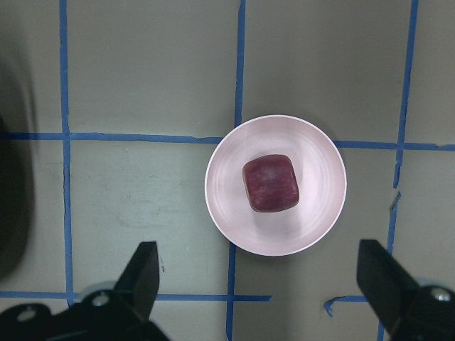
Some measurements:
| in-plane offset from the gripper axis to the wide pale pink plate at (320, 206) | right by 4 in, down by 3 in |
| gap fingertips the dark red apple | 9 in |
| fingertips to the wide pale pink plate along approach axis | 12 in |
